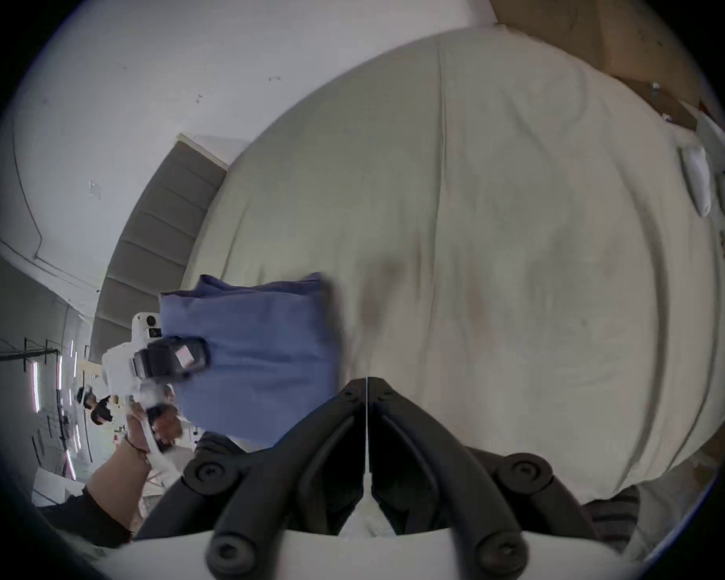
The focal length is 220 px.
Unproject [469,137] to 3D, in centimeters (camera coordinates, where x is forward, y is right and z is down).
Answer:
(21.7, 13.3, -19.1)

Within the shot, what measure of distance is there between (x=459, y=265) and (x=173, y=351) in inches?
13.01

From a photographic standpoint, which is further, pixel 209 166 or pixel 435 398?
pixel 209 166

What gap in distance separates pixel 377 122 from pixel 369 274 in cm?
29.7

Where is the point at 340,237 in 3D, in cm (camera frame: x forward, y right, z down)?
(27.5, -2.7, -6.6)

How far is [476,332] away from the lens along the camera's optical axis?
0.534 ft

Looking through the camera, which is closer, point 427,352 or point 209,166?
point 427,352

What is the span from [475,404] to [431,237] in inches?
6.10

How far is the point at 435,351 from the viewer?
17.6 centimetres

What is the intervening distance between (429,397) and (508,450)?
0.265 ft

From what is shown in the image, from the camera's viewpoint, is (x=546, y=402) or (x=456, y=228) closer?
(x=546, y=402)

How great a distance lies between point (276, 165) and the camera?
0.506 meters

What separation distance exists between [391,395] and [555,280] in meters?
0.158

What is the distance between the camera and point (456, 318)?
0.174 meters

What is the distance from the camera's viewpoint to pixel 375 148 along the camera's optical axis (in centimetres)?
30.0

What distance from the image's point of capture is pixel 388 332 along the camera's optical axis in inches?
7.99

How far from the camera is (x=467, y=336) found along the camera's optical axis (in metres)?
0.165

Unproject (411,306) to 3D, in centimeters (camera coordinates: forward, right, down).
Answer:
(19.9, 4.4, 1.5)

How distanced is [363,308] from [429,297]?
0.223ft

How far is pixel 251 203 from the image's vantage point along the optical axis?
0.507 m

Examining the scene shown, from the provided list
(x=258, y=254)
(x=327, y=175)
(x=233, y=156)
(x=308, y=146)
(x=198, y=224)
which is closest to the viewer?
(x=327, y=175)

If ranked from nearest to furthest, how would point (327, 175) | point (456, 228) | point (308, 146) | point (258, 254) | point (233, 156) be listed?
1. point (456, 228)
2. point (327, 175)
3. point (258, 254)
4. point (308, 146)
5. point (233, 156)

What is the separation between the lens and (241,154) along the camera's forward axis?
95.1 centimetres
